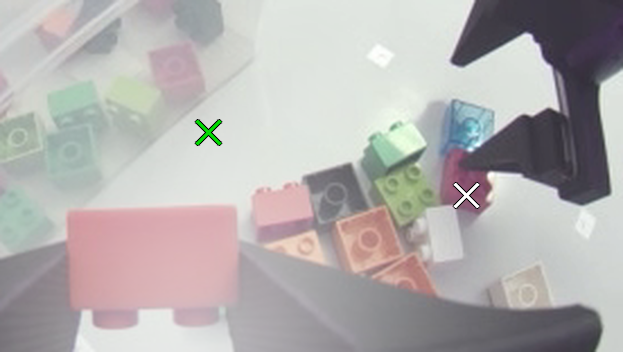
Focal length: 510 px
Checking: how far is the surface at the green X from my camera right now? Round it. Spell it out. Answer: Thirteen inches
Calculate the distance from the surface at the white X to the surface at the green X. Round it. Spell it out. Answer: Seven inches
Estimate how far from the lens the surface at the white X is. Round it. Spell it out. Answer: Twelve inches
